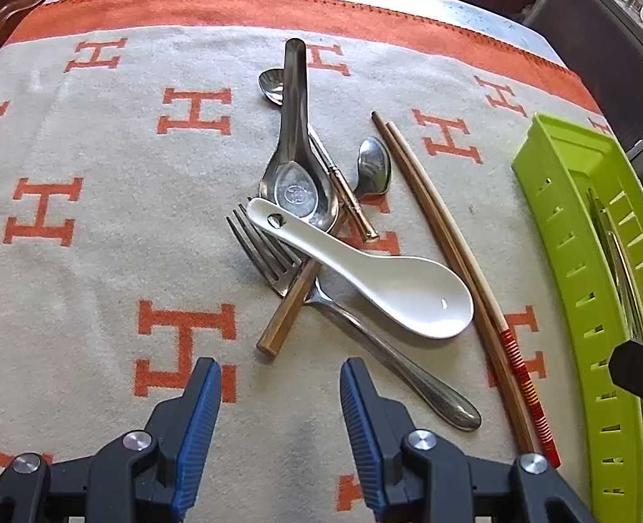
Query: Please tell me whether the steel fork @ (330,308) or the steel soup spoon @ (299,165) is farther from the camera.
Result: Farther: the steel soup spoon
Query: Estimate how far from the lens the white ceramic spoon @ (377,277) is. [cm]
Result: The white ceramic spoon @ (377,277) sits about 18.8 centimetres away.
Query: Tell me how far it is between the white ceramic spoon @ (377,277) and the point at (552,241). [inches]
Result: I get 5.3 inches.
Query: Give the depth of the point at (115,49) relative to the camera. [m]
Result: The point at (115,49) sits about 0.232 metres away.
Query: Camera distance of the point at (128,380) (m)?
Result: 0.146 metres.
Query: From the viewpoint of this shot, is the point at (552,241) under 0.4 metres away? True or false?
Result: true
